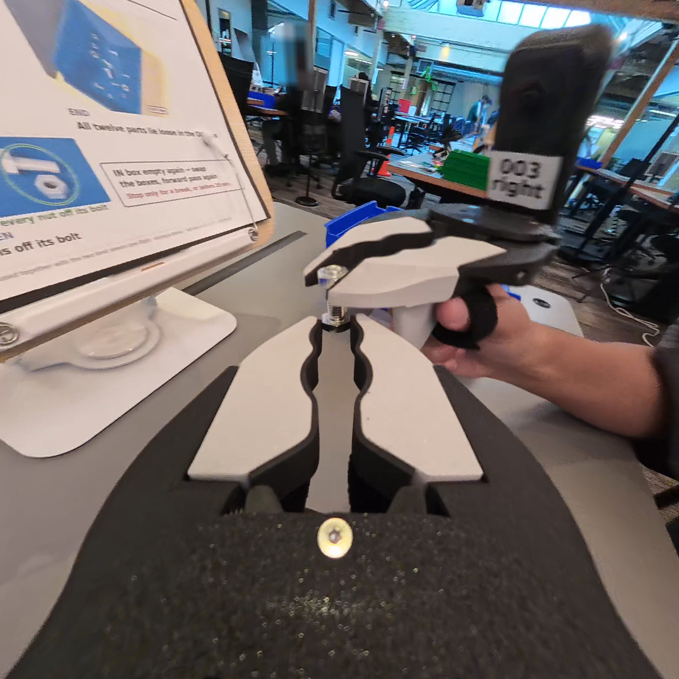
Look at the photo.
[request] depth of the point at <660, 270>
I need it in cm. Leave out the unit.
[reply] 235.3
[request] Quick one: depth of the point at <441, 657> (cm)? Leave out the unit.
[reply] 3.7
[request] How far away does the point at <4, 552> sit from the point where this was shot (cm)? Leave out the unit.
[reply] 17.7
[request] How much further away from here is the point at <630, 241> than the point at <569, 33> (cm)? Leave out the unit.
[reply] 276.3
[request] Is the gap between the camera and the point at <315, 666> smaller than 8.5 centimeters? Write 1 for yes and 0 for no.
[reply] 1
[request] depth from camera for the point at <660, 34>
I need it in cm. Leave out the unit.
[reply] 445.9
